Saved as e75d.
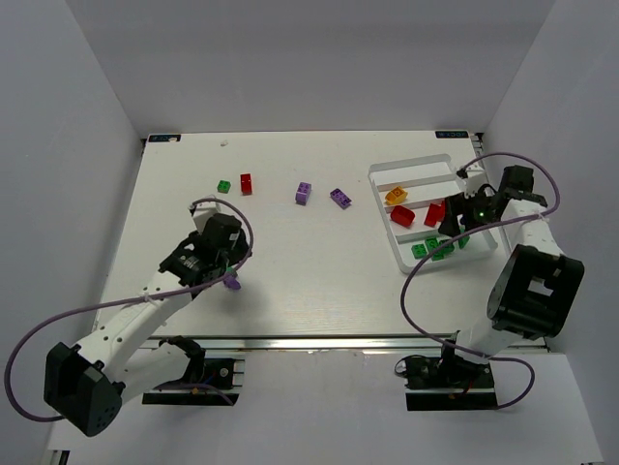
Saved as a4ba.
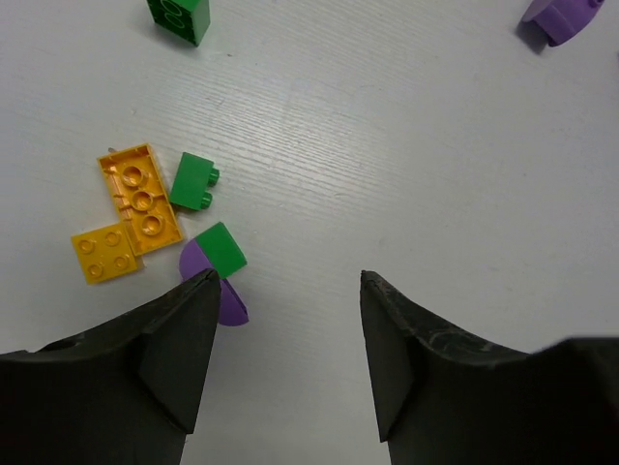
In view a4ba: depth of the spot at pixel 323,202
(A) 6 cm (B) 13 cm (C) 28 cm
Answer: C
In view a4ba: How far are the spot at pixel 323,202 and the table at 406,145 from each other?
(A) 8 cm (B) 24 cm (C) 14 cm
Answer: A
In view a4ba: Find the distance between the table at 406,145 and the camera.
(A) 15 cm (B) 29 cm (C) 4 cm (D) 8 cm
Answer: B
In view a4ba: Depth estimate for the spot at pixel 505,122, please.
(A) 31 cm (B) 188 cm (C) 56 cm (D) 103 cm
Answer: A
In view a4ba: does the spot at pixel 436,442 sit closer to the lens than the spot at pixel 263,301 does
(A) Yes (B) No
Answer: A
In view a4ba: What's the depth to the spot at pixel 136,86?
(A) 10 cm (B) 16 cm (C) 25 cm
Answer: C
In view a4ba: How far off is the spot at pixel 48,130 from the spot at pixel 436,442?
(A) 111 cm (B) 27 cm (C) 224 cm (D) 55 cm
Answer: B
